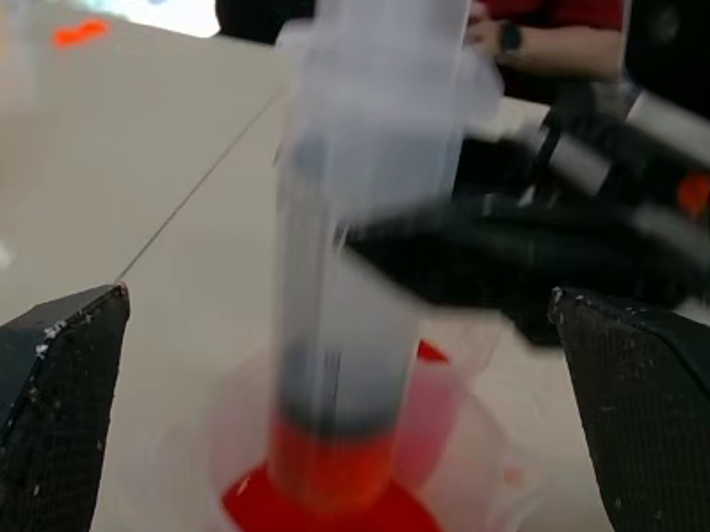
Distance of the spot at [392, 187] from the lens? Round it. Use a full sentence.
The scene depth at the spot at [392, 187] is 14 centimetres.
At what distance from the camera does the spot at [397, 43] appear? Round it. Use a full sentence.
The distance between the camera and the spot at [397, 43] comes out to 13 centimetres.
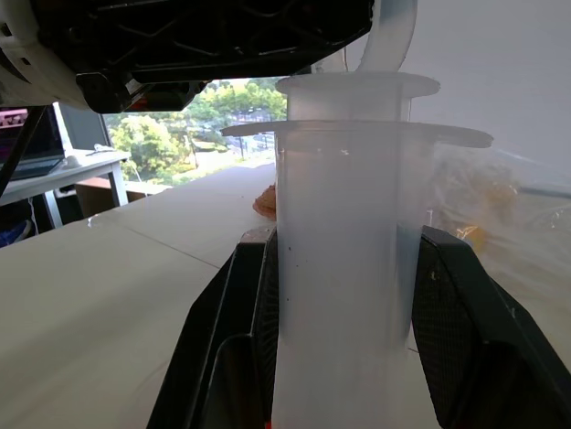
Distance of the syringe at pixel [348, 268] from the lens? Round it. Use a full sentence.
The scene depth at the syringe at pixel [348, 268] is 8 centimetres.
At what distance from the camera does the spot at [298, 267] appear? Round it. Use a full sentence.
The distance between the camera and the spot at [298, 267] comes out to 9 centimetres.
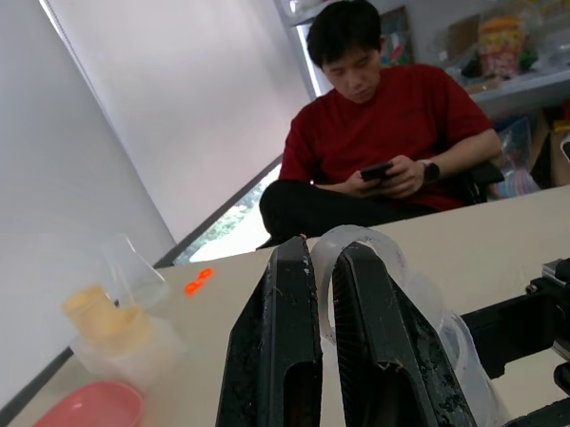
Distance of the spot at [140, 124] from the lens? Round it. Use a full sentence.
The scene depth at the spot at [140, 124] is 97 centimetres.
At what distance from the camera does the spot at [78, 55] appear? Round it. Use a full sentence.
The distance between the camera and the spot at [78, 55] comes out to 85 centimetres.
